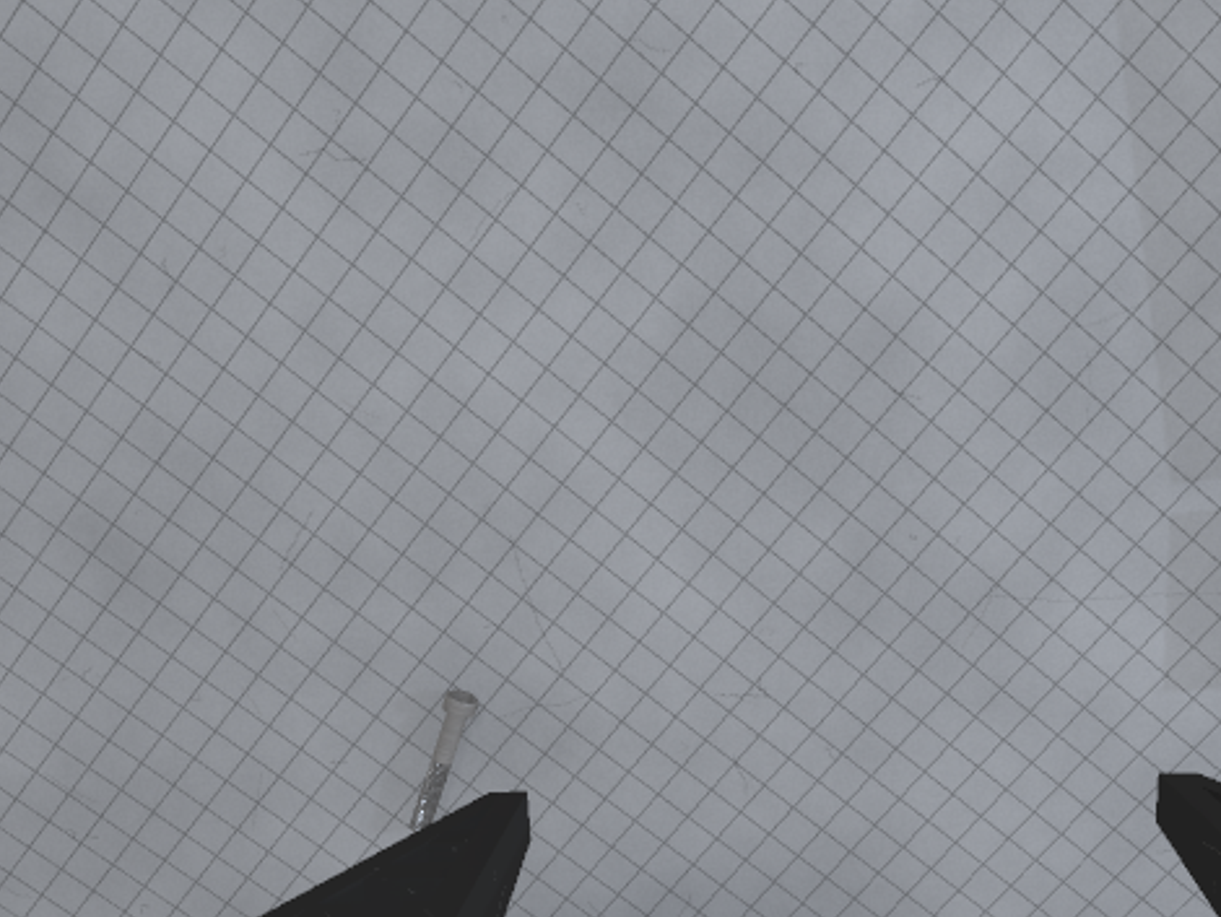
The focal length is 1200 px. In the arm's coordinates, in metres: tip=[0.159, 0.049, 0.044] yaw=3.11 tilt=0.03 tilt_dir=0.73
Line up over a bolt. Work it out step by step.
Bolt: pixel (442, 754)
Going straight down, the gripper lands at: (813, 569)
Offset right in the picture ~ -0.087 m
Offset up in the picture ~ -0.040 m
Picture right, in the arm's axes = (cos(yaw), sin(yaw)) = (cos(3.11), sin(3.11)) = (-1.000, 0.032)
Picture up, in the arm's axes = (-sin(yaw), cos(yaw)) = (-0.032, -1.000)
Move = offset right * picture right + offset up * picture up = -0.087 * (-1.000, 0.032) + (-0.040) * (-0.032, -1.000) = (0.088, 0.037) m
New position = tip + move = (0.159, 0.049) + (0.088, 0.037) = (0.247, 0.086) m
Distance to move = sqrt(0.088**2 + 0.037**2) = 0.095 m
Lined up to begin with (within 0.02 m)? 0.095 >= 0.02, so no
